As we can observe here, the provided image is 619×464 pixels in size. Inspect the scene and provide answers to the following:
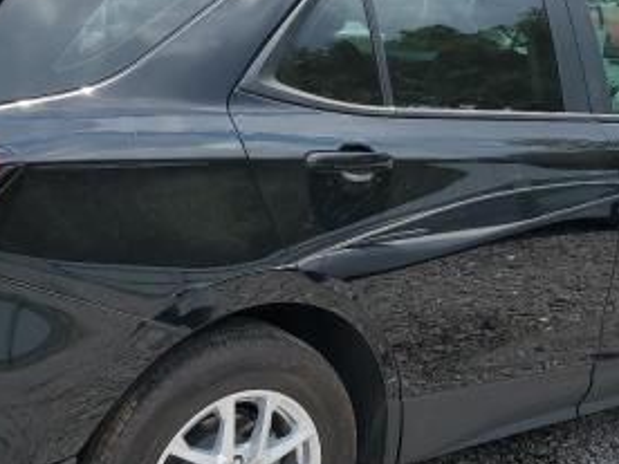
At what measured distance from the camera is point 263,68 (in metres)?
2.70

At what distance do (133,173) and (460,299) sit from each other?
1047 mm

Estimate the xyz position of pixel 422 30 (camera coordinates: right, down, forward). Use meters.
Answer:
(0.31, -0.54, 3.04)

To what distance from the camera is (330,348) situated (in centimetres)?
296

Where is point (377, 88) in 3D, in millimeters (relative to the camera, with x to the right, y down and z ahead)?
(176, -370, 2903)

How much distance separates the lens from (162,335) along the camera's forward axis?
2.52m

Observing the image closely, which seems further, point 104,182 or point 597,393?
point 597,393

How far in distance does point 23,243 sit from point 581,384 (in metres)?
1.89

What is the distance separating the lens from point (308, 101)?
2.76m

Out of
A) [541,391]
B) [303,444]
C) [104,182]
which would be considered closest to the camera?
[104,182]

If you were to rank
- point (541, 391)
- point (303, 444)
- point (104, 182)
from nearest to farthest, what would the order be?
point (104, 182), point (303, 444), point (541, 391)

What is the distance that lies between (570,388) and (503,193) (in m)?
0.75

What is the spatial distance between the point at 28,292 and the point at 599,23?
2.01 meters

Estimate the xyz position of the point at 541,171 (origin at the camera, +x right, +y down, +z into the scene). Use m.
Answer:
(0.65, -0.17, 3.16)

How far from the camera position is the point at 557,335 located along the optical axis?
10.9ft

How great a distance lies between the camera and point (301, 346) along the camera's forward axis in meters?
2.79

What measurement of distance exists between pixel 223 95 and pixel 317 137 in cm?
26

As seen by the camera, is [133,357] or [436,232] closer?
[133,357]

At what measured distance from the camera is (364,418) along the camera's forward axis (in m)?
3.07

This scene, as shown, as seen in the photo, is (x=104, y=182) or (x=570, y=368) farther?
(x=570, y=368)

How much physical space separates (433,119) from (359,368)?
2.26 ft

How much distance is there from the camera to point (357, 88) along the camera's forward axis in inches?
113

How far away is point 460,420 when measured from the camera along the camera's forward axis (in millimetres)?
3212
